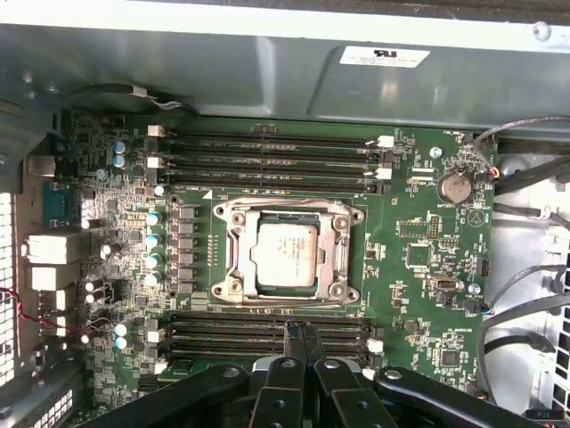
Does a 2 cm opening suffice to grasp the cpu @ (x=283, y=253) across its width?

nope

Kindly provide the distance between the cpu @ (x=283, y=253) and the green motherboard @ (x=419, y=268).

9.8 cm

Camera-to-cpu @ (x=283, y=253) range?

24.1 cm

